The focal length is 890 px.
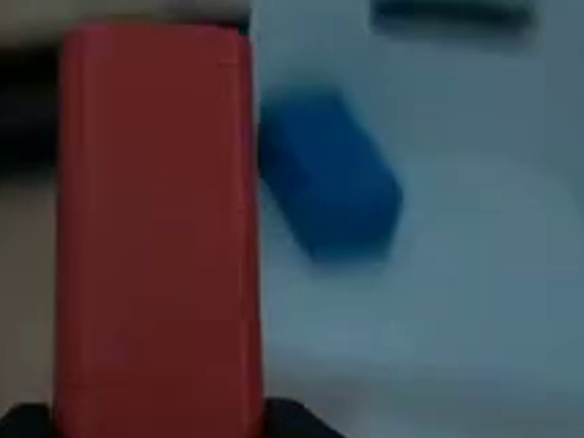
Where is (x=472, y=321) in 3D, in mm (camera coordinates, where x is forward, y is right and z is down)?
(304, 55, 33)

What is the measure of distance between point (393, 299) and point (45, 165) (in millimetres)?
139

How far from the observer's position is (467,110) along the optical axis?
1.157 ft

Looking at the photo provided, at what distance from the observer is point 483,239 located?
333 mm

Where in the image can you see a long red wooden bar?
[152, 329]

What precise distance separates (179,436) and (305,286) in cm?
21.3

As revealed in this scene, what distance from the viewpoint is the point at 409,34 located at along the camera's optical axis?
34.4cm

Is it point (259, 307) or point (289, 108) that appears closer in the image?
point (259, 307)

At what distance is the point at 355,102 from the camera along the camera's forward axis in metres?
0.348

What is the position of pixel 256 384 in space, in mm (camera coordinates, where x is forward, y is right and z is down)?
(96, -4, 18)

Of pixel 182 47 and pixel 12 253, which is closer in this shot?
pixel 182 47

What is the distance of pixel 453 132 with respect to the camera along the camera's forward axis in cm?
35.6

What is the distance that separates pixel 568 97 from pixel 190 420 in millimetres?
278

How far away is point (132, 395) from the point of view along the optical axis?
9.2 centimetres

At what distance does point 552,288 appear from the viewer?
31.9 centimetres

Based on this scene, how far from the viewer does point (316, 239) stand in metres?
0.308

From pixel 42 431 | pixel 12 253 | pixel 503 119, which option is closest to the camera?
pixel 42 431
